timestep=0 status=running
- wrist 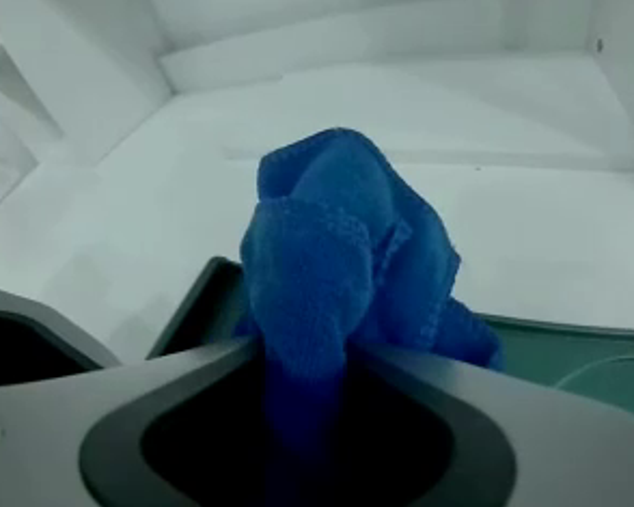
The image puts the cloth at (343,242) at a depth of 10 centimetres.
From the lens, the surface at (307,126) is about 33 centimetres away.
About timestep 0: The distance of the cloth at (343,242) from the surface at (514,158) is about 20 centimetres.
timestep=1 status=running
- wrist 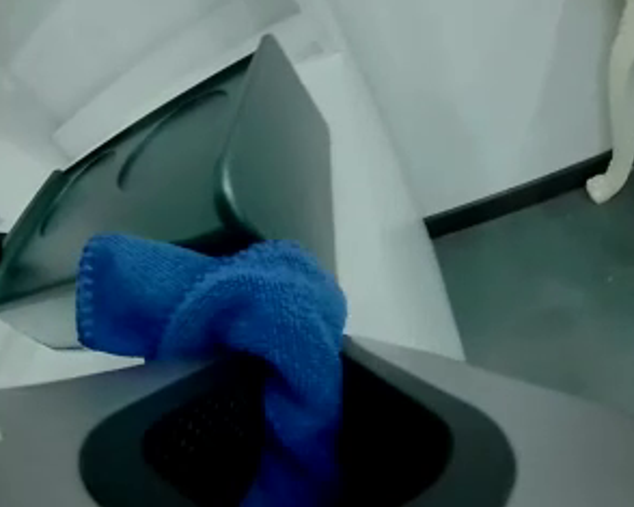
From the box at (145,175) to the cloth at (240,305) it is 11 centimetres.
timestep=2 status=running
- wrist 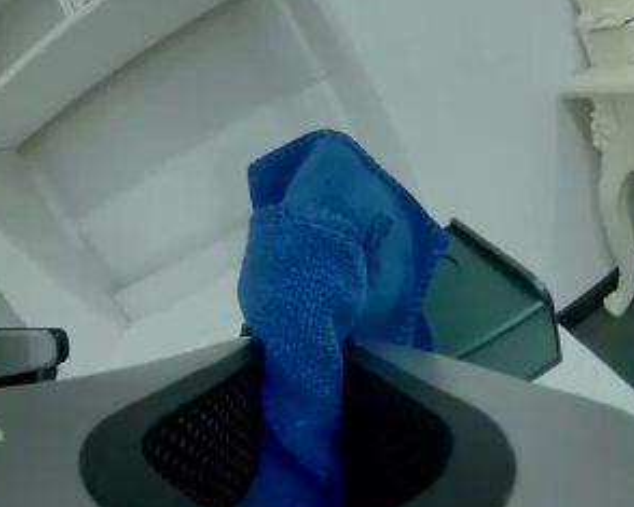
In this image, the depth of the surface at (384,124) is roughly 41 centimetres.
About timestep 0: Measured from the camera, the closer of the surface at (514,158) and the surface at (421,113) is the surface at (514,158).
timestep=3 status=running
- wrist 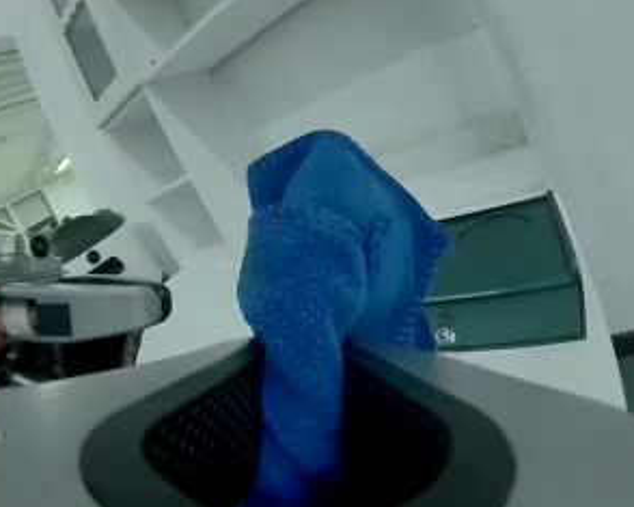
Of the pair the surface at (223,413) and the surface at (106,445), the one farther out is the surface at (223,413).
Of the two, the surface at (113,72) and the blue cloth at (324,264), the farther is the surface at (113,72).
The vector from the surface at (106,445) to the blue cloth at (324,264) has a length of 7 centimetres.
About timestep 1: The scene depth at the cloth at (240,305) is 9 centimetres.
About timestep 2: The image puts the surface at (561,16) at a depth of 54 centimetres.
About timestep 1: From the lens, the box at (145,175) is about 16 centimetres away.
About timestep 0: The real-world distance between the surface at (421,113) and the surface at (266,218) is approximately 24 centimetres.
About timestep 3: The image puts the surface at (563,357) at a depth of 25 centimetres.
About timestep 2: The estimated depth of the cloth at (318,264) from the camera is 10 centimetres.
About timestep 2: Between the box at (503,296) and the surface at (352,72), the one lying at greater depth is the surface at (352,72).
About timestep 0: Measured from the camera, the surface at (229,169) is 34 centimetres away.
